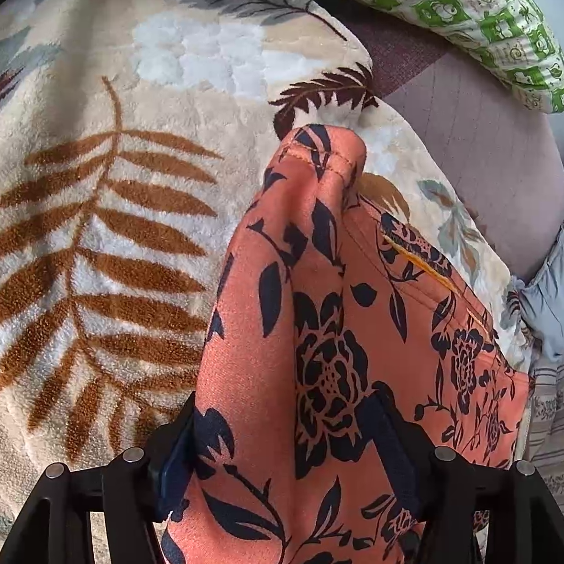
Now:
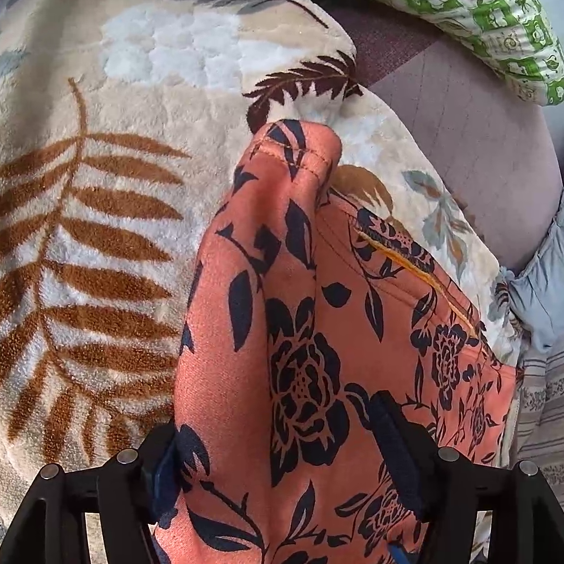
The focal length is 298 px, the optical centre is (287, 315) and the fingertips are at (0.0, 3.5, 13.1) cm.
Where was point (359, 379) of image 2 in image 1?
[385, 378]
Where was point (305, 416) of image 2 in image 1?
[334, 411]
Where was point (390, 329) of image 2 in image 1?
[413, 330]
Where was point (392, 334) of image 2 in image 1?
[415, 335]
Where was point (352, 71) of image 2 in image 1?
[370, 83]
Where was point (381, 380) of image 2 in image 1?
[405, 380]
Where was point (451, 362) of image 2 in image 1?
[469, 366]
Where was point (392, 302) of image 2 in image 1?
[413, 305]
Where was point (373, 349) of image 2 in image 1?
[398, 349]
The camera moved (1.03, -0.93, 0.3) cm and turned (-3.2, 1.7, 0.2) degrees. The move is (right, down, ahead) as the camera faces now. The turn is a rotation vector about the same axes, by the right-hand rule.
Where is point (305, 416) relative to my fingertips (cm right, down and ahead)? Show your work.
Match in image 1: (334, 411)
Lens distortion: small
Without the rotation = (334, 411) rotated by (3.2, -1.7, -0.2) degrees = (325, 392)
Disparity in y = 392 - 416 = -24 px
Pixels from centre = 392 - 315 = 77 px
Depth = (focal length * move down - pixels from centre * move ahead) / disparity = (298 * (-0.93) - 77 * 0.3) / (-24) = (-277.14 - 23.1) / (-24) = -300.24 / (-24) = 12.5 cm
Right of the camera ≈ 0.8 cm
Down from the camera ≈ 4.4 cm
Offset = (right, down, depth) - fingertips = (0.8, 4.4, 12.5) - (0.0, 3.5, 13.1) = (0.8, 0.9, -0.6) cm
Is that point where the fingertips would close? yes
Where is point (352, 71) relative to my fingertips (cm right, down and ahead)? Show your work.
Match in image 1: (370, 83)
Lens distortion: too large to triangulate
Estimated depth ≈ 16.0 cm
Right of the camera ≈ 4.8 cm
Down from the camera ≈ -18.0 cm
Offset = (right, down, depth) - fingertips = (4.8, -18.0, 16.0) - (0.0, 3.5, 13.1) = (4.8, -21.5, 2.9) cm
Is that point where the fingertips would close? no
